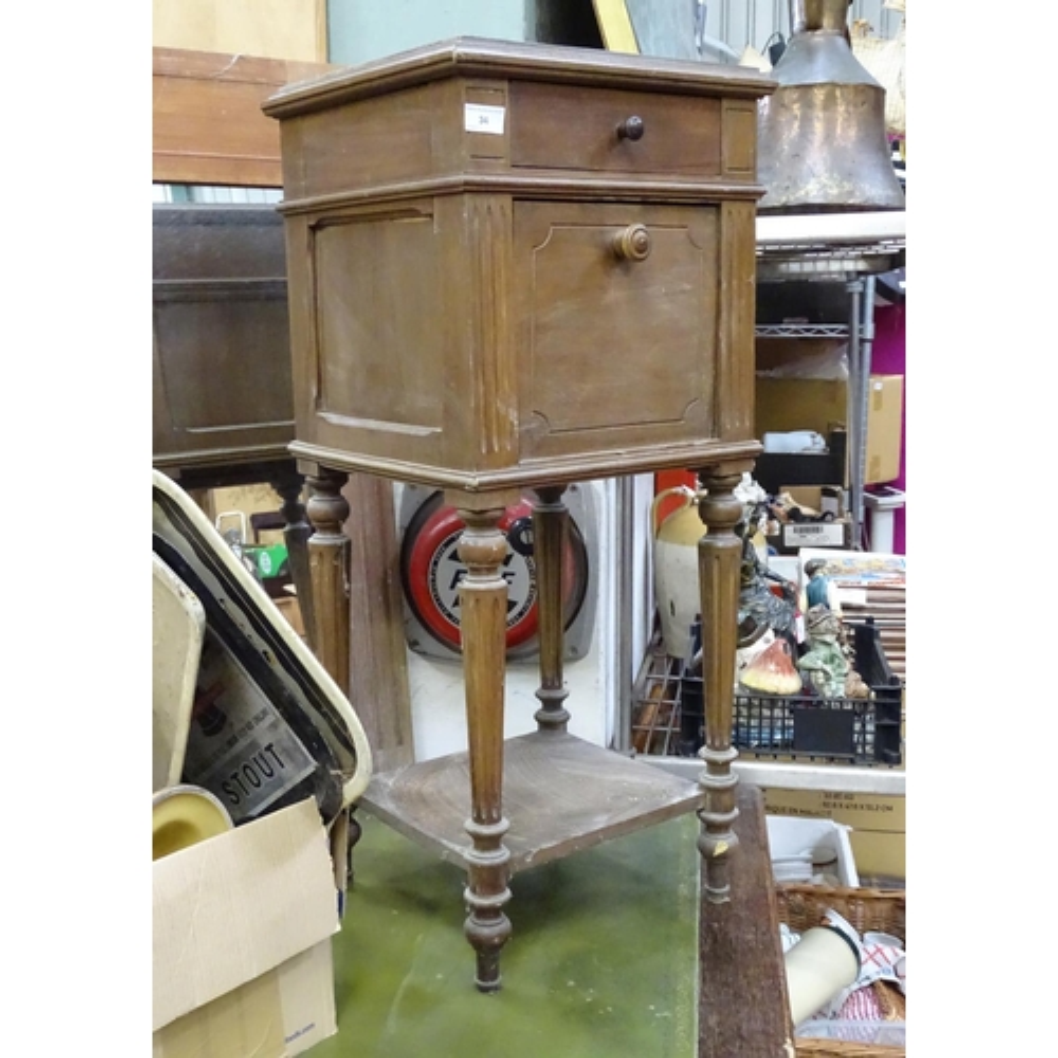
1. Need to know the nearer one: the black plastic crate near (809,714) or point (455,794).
point (455,794)
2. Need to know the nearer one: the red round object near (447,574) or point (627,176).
point (627,176)
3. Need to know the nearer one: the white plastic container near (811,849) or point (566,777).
point (566,777)
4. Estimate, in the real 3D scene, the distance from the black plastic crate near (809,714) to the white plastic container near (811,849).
35.7 cm
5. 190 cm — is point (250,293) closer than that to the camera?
nope
